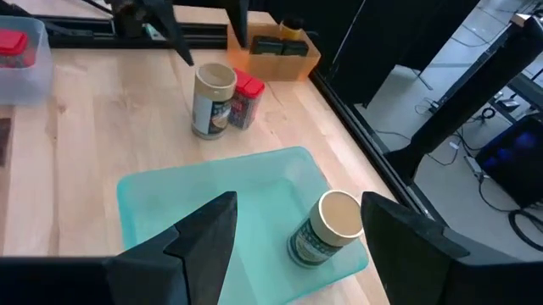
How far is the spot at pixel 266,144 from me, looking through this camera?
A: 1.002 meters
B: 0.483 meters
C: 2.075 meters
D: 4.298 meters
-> B
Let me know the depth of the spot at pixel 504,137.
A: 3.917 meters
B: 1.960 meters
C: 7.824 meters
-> B
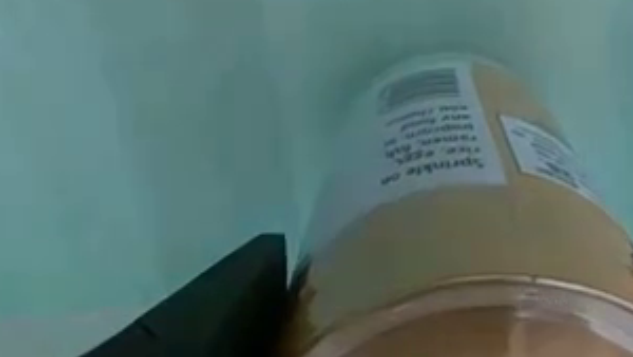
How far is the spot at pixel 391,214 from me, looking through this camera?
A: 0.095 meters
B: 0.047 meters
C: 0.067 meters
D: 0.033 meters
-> A
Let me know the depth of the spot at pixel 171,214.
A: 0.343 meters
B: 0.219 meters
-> B
